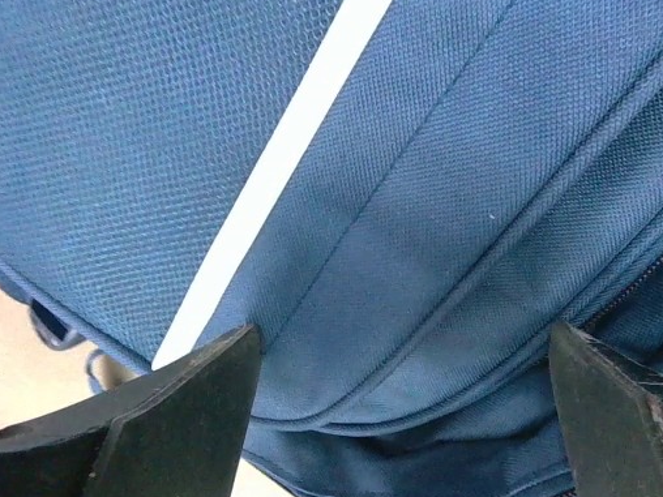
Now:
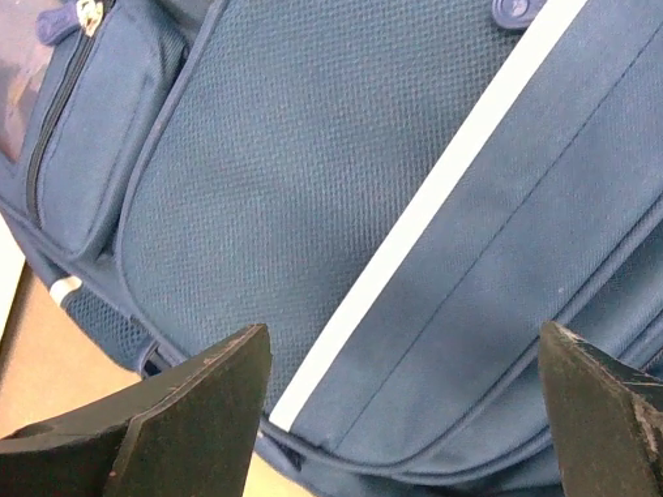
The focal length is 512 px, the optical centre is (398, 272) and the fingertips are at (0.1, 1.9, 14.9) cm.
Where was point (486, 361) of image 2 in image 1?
[412, 294]
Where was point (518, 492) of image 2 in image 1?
[450, 445]
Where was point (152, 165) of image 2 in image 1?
out of view
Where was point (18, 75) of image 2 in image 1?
out of view
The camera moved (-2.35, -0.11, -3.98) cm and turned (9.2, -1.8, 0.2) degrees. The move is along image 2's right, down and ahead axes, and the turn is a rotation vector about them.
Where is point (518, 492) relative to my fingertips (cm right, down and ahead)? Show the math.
Match in image 1: (450, 445)
Lens distortion: small
With the camera's turn undone = (450, 445) rotated by (-9.2, 1.8, -0.2) degrees = (471, 543)
Parallax in y = 543 − 492 = 51 px
Pixels from centre = 543 − 272 = 271 px
Depth = (focal length × move down − pixels from centre × move ahead) / parallax = (512 × (-0.11) − 271 × (-3.98)) / 51 = (-56.32 − (-1078.58)) / 51 = 1022.26 / 51 = 20.0 cm
Right of the camera ≈ 4.8 cm
Down from the camera ≈ 8.7 cm
Offset = (right, down, depth) − fingertips = (4.8, 8.7, 20.0) − (0.1, 1.9, 14.9) = (4.7, 6.8, 5.1) cm
Is that point where the fingertips would close? no
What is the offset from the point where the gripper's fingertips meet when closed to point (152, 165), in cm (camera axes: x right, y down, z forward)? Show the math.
Match in image 1: out of view, so can't triangulate
Depth by eye ≈ 19.5 cm
Right of the camera = (x − centre x) × depth / focal length = (152 − 398) × 19.5 / 512 = -9.4 cm
Down from the camera = (y − centre y) × depth / focal length = (165 − 272) × 19.5 / 512 = -4.1 cm
Offset = (right, down, depth) − fingertips = (-9.4, -4.1, 19.5) − (0.1, 1.9, 14.9) = (-9.5, -6.0, 4.6) cm
Is that point where the fingertips would close? no
